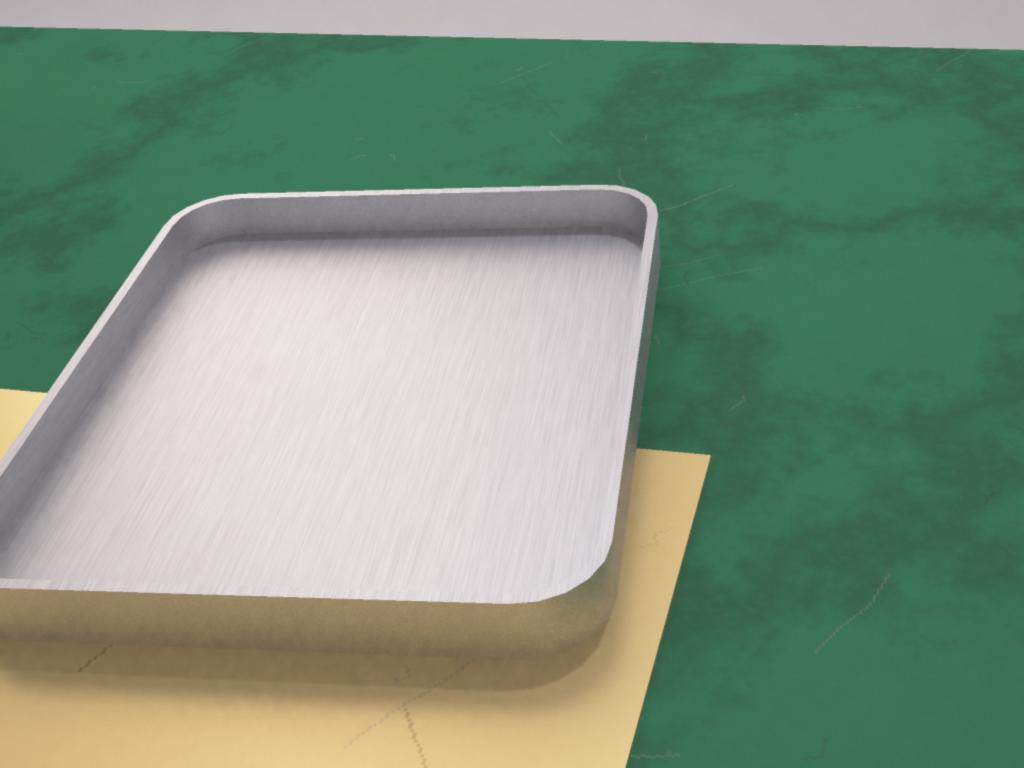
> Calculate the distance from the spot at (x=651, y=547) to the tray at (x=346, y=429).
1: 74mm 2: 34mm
1
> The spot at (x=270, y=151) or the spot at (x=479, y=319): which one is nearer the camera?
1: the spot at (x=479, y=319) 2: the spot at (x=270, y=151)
1
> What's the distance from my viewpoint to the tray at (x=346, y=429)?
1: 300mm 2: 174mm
1
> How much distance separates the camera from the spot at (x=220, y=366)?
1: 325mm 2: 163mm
1
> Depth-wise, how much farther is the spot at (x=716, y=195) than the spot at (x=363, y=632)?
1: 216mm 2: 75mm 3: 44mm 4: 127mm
4
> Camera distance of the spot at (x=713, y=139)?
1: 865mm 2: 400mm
2
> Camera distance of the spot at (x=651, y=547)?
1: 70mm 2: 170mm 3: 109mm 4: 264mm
4
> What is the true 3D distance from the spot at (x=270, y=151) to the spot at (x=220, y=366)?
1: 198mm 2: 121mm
2
